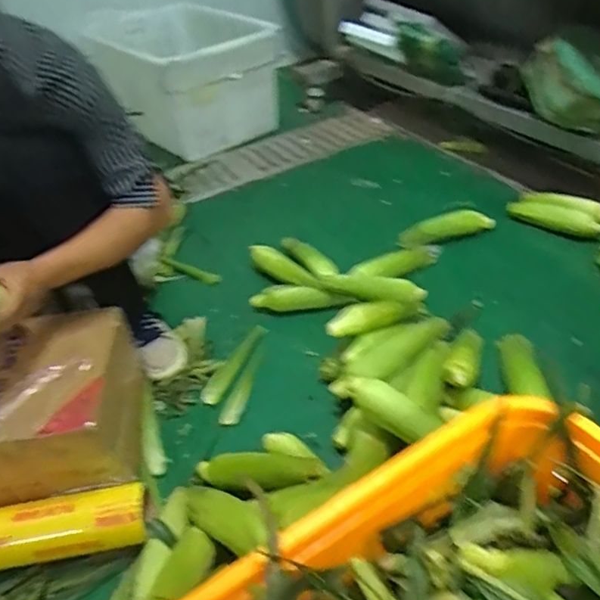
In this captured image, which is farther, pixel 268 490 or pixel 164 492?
pixel 164 492

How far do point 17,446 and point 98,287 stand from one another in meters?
0.396

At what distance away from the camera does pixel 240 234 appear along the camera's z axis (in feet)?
5.922

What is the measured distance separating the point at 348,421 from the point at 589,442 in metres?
0.442

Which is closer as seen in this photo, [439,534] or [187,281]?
[439,534]

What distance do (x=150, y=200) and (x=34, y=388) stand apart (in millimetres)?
394

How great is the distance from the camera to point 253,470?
2.905 feet

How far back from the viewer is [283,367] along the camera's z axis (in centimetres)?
118.7

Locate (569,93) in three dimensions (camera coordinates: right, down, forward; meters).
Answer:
(0.676, -0.518, 1.410)

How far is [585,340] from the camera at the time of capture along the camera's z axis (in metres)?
1.136

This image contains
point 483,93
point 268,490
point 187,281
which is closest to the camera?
point 268,490

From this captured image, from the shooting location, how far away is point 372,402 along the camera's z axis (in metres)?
0.914

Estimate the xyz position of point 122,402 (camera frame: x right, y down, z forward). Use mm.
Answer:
(-319, 184, 1017)

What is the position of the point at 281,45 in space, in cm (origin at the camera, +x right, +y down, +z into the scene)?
(-6.4, -89.5, 198.1)

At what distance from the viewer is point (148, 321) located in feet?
3.901

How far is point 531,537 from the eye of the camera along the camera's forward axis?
2.138ft

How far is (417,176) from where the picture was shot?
71.15 inches

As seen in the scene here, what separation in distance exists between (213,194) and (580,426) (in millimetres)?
1427

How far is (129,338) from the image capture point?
112.4 centimetres

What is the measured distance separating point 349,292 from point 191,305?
41.1cm

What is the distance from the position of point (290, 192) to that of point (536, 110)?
0.755m

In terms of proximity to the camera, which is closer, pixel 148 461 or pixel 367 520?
pixel 367 520

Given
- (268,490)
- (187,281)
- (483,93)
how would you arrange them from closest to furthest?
1. (268,490)
2. (187,281)
3. (483,93)
